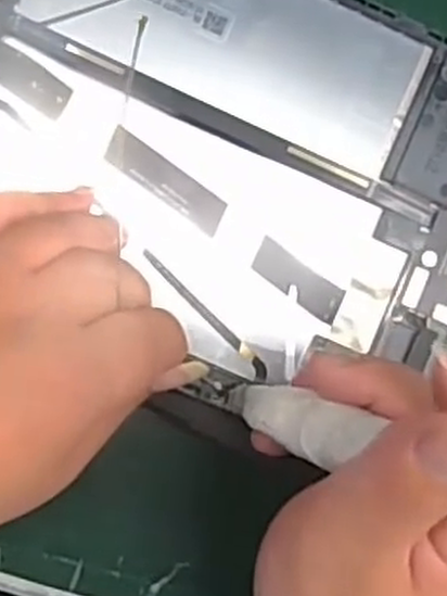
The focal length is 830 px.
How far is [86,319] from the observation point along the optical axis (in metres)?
0.23

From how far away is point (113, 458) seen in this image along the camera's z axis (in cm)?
30.6

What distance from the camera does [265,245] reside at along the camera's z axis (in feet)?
0.93

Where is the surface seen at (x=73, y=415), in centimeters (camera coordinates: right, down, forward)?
(-4.0, 3.1, 22.1)

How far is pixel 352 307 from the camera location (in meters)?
0.29

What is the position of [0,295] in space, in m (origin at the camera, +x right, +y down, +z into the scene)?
(-0.061, -0.001, 0.223)

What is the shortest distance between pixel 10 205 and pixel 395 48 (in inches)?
5.72

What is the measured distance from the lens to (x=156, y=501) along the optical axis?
30.9 centimetres

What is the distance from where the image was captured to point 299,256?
288mm

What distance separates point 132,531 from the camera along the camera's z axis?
0.31 metres

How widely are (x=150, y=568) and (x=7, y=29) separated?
19.5 centimetres

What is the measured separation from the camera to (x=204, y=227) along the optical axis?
0.28 meters

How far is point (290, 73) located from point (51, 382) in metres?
0.14

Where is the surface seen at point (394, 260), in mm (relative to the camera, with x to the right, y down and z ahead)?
(58, -14, 292)

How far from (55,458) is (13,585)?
0.10m

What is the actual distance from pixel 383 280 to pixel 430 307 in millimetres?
19

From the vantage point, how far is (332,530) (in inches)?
8.71

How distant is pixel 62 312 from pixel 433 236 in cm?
13.7
